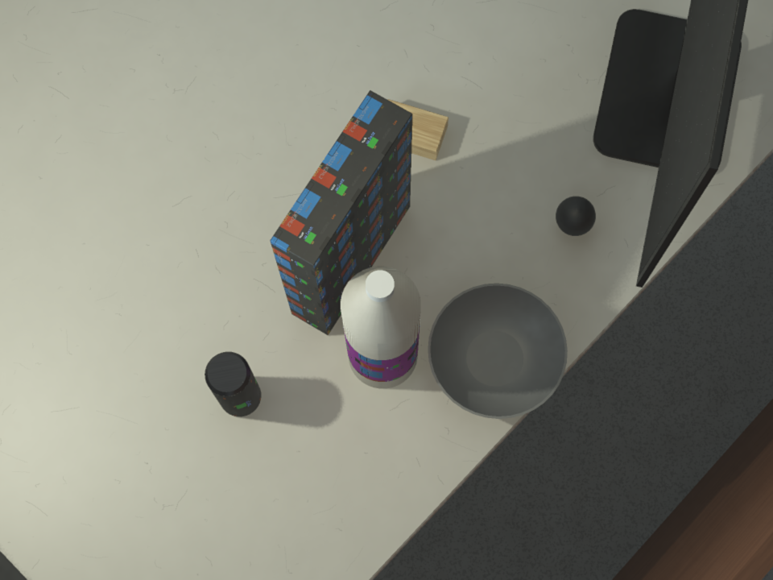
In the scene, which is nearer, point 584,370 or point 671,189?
point 671,189

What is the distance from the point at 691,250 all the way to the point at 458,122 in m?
0.90

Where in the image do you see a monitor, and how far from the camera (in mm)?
(691, 112), 1400 mm

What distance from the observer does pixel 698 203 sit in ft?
5.53

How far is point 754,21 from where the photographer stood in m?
1.76

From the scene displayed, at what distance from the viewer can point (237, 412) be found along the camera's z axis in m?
1.58

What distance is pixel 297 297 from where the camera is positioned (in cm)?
153.9

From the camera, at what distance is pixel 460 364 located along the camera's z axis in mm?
1622

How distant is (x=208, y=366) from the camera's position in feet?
4.90

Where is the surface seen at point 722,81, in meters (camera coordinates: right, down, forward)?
(0.319, -0.197, 1.222)

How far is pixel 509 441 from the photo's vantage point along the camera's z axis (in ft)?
7.75

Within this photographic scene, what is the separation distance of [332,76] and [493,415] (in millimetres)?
517

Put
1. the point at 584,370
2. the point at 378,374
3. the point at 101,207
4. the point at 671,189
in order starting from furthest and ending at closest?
the point at 584,370
the point at 101,207
the point at 378,374
the point at 671,189

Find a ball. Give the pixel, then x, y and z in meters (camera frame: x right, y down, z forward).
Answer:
(576, 216), at (0.240, -0.093, 1.629)

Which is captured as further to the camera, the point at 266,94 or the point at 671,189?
the point at 266,94

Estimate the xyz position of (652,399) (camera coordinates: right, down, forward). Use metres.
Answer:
(0.492, 0.203, 2.383)

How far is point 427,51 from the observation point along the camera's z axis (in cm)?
175.1

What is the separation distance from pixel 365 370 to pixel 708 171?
52.0 cm

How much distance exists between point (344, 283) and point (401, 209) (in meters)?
0.14
